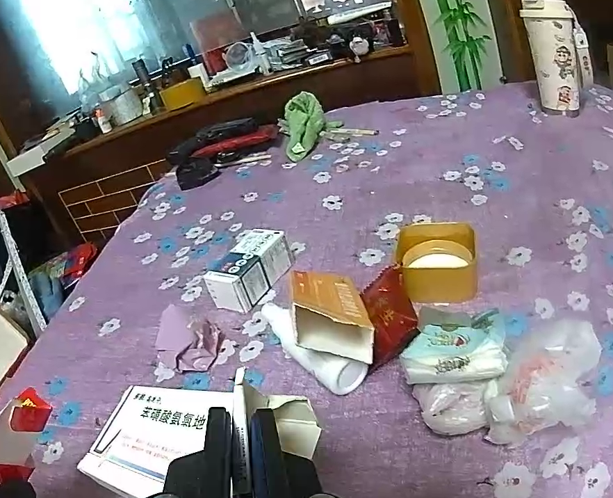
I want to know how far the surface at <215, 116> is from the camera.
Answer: approx. 95.7 cm
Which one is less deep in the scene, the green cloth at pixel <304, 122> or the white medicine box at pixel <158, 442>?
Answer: the white medicine box
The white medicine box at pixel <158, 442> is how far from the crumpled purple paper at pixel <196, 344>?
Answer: approx. 15.2 cm
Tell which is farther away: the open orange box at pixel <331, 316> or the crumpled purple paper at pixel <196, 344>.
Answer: the crumpled purple paper
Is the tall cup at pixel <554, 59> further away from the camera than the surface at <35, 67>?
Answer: no
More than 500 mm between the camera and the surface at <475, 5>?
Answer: yes
